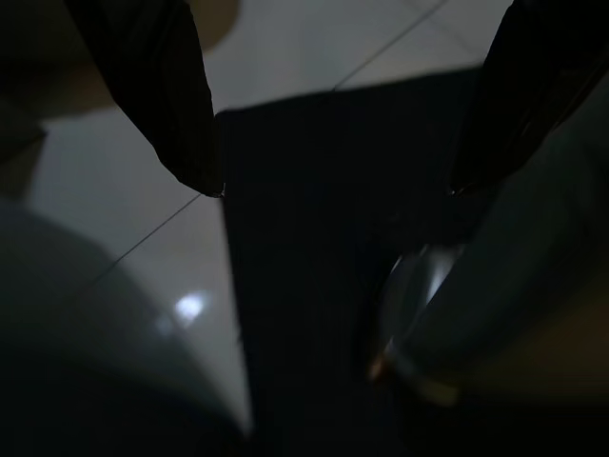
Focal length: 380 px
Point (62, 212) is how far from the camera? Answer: Seen from the camera, point (62, 212) lies at a depth of 0.799 m.
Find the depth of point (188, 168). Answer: Point (188, 168) has a depth from the camera of 0.092 m.
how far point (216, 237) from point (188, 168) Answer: The distance separating point (216, 237) and point (188, 168) is roughly 0.633 m.
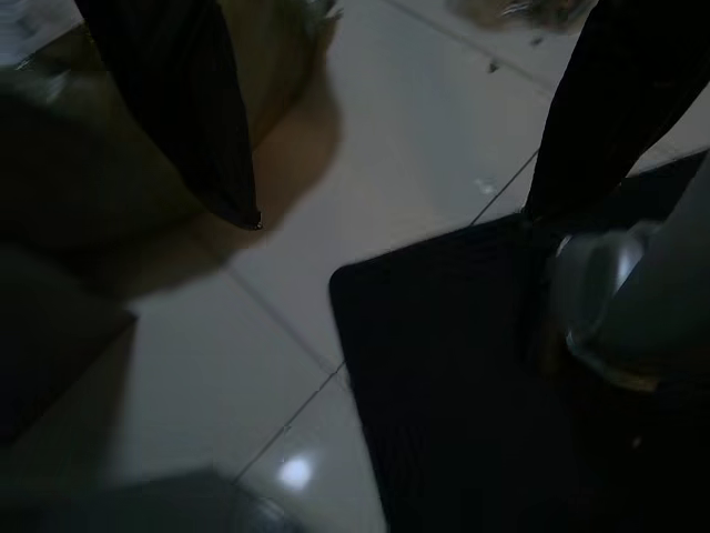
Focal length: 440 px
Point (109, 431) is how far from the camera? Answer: Seen from the camera, point (109, 431) lies at a depth of 0.828 m.
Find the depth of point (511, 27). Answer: Point (511, 27) has a depth from the camera of 0.848 m.
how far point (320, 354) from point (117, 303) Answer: The distance separating point (320, 354) and point (117, 303) is roughly 0.453 m.
